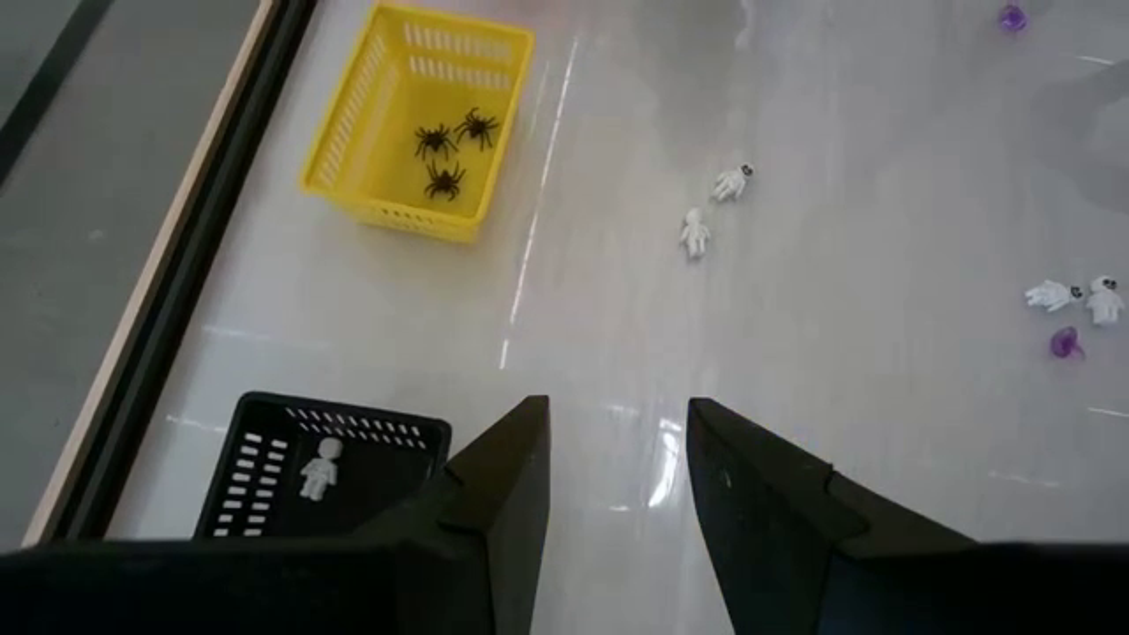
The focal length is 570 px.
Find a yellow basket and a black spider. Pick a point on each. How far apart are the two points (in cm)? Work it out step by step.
Yellow basket: at (441, 62), depth ≈ 41.1 cm
Black spider: at (477, 124), depth ≈ 41.4 cm
Offset in the image plane ≈ 5.1 cm
Depth offset = 41.4 - 41.1 = 0.3 cm
Total distance = sqrt(offset in the image plane^2 + depth offset^2) = sqrt(5.1^2 + 0.3^2) = 5.1 cm
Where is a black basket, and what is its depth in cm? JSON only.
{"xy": [394, 452], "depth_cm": 33.5}
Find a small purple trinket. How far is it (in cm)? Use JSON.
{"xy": [1064, 341], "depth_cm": 38.6}
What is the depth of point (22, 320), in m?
1.20
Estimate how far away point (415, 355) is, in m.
0.36
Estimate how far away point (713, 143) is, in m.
0.42
